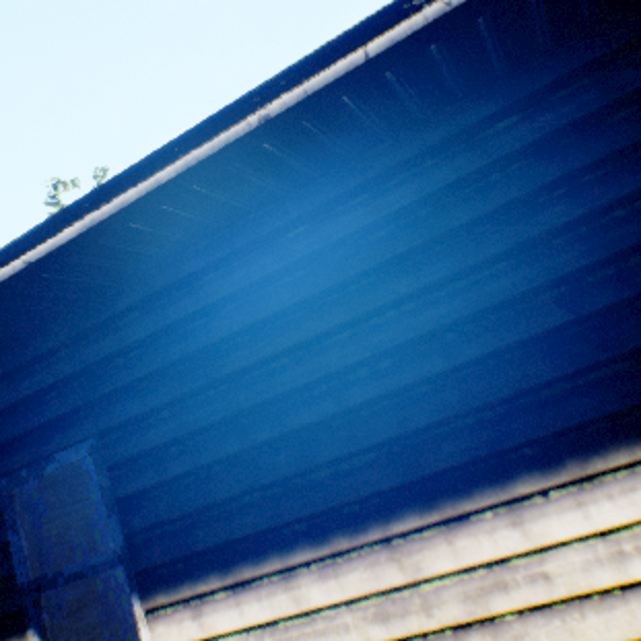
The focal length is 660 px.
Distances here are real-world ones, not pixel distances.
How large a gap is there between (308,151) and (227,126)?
0.85 metres

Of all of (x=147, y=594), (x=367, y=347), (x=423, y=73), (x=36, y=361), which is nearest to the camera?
(x=423, y=73)

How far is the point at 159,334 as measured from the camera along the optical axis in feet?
14.9

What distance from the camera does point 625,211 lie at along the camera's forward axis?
11.6ft

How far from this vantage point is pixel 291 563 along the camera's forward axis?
416 centimetres

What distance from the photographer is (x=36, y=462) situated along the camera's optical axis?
16.0 ft

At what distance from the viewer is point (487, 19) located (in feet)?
10.1

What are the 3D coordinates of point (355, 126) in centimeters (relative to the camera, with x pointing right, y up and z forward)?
(19, 111, 366)

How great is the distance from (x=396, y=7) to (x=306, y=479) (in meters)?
2.71

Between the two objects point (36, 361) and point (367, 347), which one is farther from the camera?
point (36, 361)

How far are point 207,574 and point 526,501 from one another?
1.98m

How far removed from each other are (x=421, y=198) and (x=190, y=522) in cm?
251

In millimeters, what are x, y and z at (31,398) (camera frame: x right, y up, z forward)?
(-2215, -584, 4949)

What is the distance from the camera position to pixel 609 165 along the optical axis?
3572mm

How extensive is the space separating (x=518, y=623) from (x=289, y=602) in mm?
1246

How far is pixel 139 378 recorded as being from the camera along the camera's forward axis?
460 centimetres

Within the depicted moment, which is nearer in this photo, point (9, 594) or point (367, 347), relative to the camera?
point (367, 347)

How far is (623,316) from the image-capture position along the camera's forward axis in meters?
3.55

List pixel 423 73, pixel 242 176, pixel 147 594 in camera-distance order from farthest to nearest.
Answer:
pixel 147 594 → pixel 242 176 → pixel 423 73

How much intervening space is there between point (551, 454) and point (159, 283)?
8.56 feet

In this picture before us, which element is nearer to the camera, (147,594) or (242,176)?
(242,176)

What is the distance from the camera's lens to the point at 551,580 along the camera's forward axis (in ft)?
12.0

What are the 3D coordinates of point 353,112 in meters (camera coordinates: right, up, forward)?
(0.17, 1.13, 3.48)
